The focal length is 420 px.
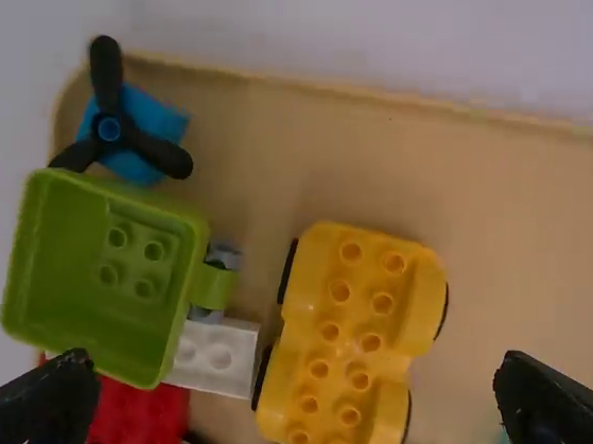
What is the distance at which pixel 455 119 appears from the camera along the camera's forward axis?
166 millimetres

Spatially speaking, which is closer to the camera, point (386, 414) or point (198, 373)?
point (386, 414)

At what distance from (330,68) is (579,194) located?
0.370 feet

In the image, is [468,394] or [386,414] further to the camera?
[468,394]

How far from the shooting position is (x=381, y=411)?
0.160 m

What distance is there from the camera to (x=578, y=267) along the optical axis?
17.0 cm

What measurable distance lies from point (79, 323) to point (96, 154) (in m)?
0.067

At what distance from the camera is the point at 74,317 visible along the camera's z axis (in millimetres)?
159

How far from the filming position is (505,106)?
0.165m

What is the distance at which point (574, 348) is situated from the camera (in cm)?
17.5

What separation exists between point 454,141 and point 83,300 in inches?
6.35

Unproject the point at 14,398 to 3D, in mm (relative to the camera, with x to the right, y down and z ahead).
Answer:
(-47, 30, 68)

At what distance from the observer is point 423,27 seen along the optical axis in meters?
0.165

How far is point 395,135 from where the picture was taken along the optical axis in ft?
0.559

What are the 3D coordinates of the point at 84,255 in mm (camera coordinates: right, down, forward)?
(-82, 13, 159)

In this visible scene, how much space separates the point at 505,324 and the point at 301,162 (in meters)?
0.111

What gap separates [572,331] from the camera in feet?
0.571

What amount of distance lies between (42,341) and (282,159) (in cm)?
11.6

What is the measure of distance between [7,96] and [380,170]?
175 mm

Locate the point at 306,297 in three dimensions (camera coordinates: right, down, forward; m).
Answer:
(0.004, 0.029, 0.158)

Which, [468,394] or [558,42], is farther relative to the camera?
[468,394]
